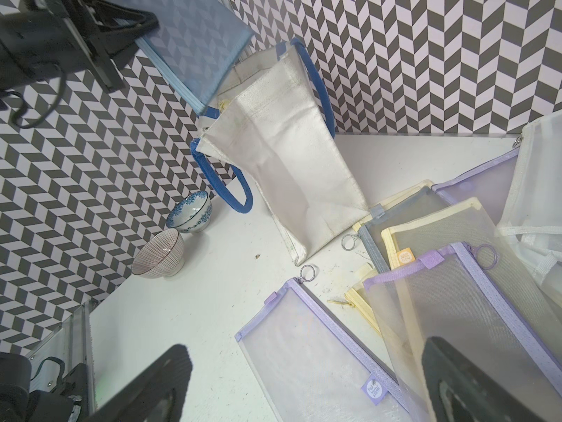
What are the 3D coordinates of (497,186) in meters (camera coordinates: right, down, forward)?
(0.295, -0.031, 0.307)

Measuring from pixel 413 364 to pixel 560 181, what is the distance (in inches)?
9.86

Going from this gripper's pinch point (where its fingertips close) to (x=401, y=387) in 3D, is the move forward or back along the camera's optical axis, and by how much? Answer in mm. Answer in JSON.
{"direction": "back", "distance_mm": 19}

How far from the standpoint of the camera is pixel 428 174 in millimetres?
390

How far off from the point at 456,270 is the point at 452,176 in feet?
0.621

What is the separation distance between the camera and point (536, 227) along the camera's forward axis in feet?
0.723

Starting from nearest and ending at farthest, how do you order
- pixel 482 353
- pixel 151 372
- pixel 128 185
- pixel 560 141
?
pixel 151 372, pixel 482 353, pixel 560 141, pixel 128 185

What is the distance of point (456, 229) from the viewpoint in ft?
0.878

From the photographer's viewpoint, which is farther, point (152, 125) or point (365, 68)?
point (152, 125)

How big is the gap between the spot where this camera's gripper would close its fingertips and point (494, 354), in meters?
0.212

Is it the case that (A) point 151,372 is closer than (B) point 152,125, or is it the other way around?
(A) point 151,372

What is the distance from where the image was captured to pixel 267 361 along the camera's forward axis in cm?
29.1

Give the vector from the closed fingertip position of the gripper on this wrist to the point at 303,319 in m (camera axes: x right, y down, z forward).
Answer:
(0.026, 0.082, 0.216)

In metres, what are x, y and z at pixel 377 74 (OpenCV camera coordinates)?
(0.195, -0.255, 0.475)

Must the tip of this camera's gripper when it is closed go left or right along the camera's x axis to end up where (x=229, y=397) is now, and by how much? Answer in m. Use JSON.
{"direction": "left", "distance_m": 0.069}

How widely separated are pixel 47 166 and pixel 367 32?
2.206 ft

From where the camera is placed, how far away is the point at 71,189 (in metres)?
0.529

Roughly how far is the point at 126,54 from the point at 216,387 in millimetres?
413

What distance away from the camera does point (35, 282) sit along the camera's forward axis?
529 mm

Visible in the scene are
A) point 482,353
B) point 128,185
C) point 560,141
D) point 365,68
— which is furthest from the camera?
point 128,185

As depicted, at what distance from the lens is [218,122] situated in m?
0.260

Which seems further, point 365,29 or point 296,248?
point 365,29

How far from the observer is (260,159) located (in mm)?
299

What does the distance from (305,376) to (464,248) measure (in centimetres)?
22.0

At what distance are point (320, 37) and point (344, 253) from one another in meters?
0.439

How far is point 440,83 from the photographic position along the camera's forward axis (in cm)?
40.7

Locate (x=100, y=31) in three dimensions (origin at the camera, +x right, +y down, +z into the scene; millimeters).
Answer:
(-203, -188, 285)
